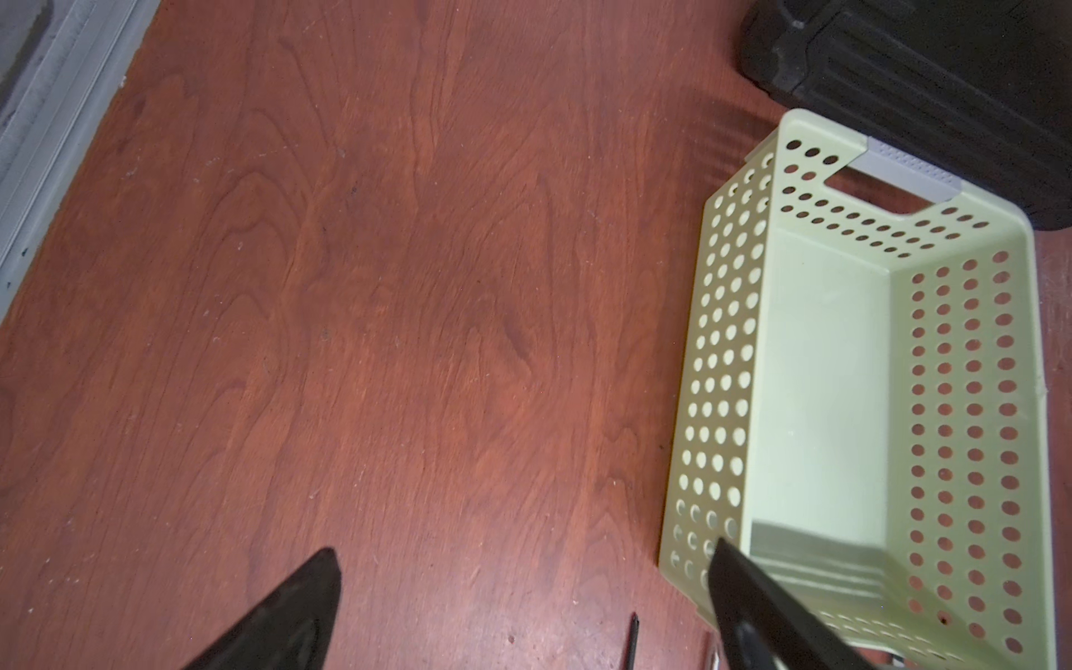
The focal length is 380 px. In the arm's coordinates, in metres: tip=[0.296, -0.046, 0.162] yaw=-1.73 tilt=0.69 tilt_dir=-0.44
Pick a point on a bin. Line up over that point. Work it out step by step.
Bin: at (824, 377)
Spot straight below the gripper: (477, 468)
Gap right in the image: about 0.275 m
Gap up in the image: about 0.058 m
Image right, in the arm's axes = (cos(yaw), sin(yaw)) = (cos(-1.73), sin(-1.73)) = (-0.159, -0.987)
Image up, in the arm's axes = (-sin(yaw), cos(yaw)) = (0.987, -0.159)
Move = gap right * image right + gap up * image up = 0.275 * (-0.159, -0.987) + 0.058 * (0.987, -0.159) = (0.014, -0.281) m
New position = tip + move = (0.296, -0.046) + (0.014, -0.281) = (0.310, -0.327) m
Length of the move = sqrt(0.014^2 + (-0.281)^2) = 0.281 m
Lined up before the move (within 0.02 m)? 0.281 >= 0.02, so no
